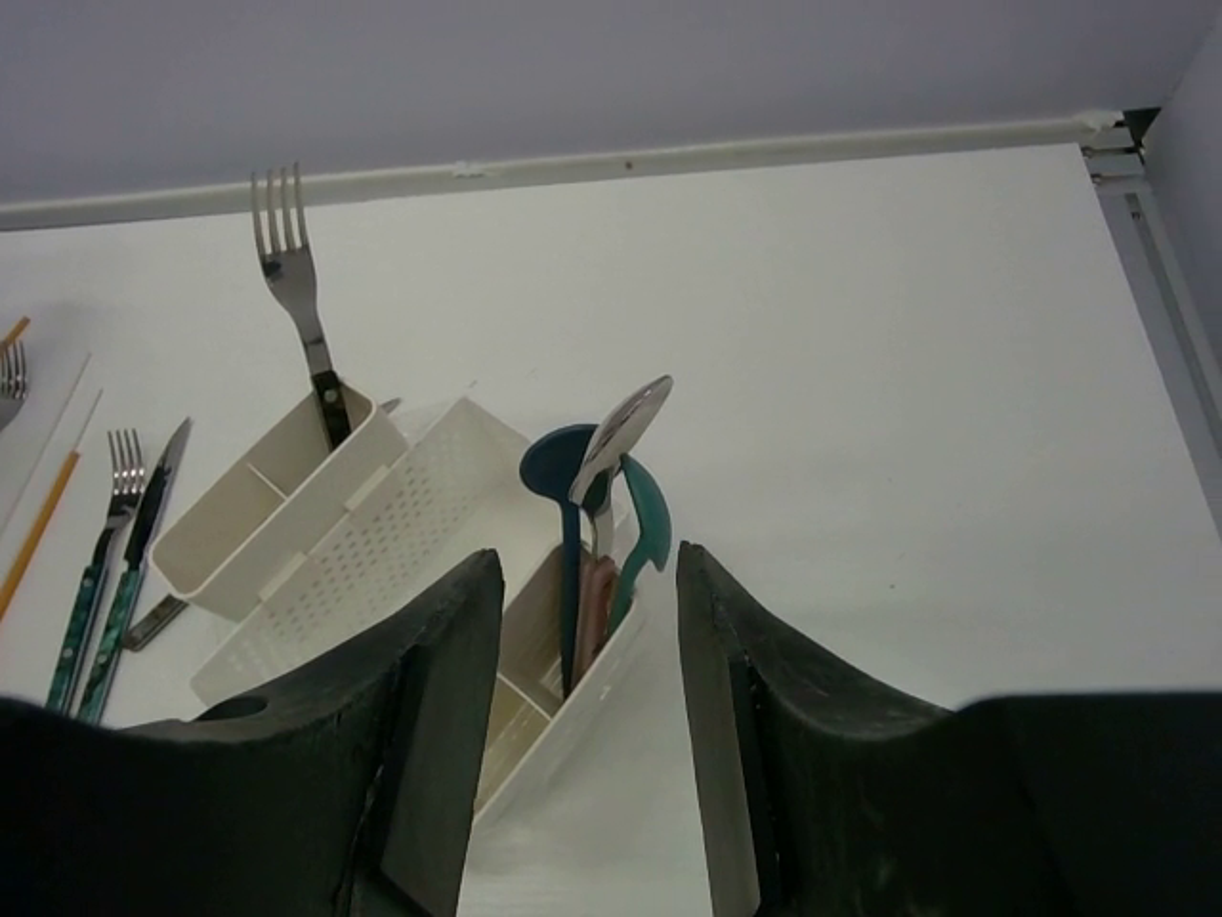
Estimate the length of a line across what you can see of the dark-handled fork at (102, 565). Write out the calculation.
Physical size ~ 19.3 cm
Edges: (72, 699), (133, 431)
Size in the image = sqrt((133 - 72)**2 + (699 - 431)**2) = 275 px
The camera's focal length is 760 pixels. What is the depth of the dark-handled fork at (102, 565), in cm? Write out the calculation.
Distance from the camera = focal length * physical size / size in the image = 760 * 19.3 / 275 = 53.3 cm
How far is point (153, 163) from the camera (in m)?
0.669
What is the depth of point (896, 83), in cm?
57.3
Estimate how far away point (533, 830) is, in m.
0.398
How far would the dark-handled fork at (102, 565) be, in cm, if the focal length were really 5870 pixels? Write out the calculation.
Distance from the camera = focal length * physical size / size in the image = 5870 * 19.3 / 275 = 412.0 cm
